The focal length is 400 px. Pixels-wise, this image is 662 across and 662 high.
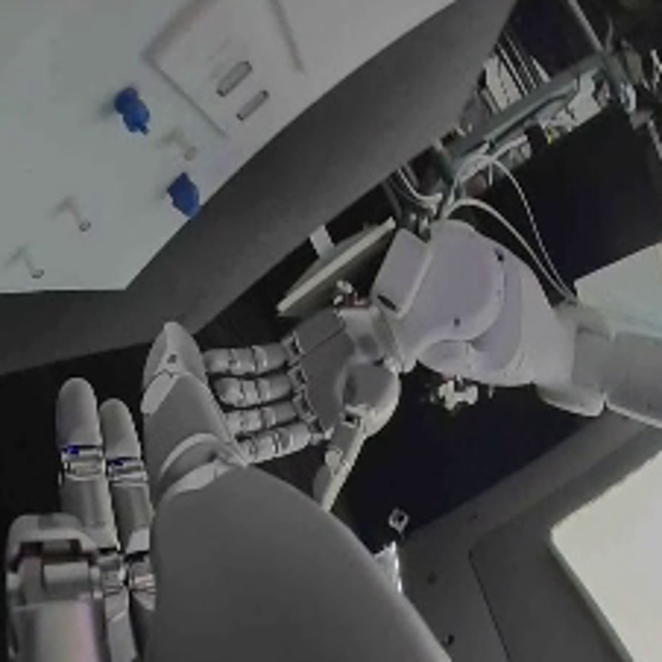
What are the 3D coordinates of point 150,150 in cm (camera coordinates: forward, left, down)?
(23.7, 10.9, -10.0)

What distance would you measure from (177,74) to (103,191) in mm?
84

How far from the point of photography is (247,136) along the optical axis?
0.305m

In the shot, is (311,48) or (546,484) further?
(546,484)

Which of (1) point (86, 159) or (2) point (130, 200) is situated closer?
(1) point (86, 159)

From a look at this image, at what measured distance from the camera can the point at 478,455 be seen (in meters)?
3.140

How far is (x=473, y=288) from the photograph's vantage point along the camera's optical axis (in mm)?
365

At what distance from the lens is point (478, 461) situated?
314.6cm

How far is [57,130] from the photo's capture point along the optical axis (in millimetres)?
159

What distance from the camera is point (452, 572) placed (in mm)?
2635

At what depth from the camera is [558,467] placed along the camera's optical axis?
9.118 ft

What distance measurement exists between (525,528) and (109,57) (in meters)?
3.045

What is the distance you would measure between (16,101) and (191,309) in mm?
505

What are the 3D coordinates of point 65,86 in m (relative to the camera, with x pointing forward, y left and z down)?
(0.145, 0.108, -0.097)

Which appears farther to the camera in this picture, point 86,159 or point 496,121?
point 496,121

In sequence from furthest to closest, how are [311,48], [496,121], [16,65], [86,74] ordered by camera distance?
[496,121], [311,48], [86,74], [16,65]

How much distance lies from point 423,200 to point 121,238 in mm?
1263

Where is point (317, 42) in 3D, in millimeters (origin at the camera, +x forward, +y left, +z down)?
(257, 0, -158)

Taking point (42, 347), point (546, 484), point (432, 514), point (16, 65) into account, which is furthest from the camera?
point (432, 514)

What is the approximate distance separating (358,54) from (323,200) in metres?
0.324

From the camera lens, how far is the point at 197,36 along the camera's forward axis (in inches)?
7.04

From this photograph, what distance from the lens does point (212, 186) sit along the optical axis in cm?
34.1

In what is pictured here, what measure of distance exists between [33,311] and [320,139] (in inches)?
12.37
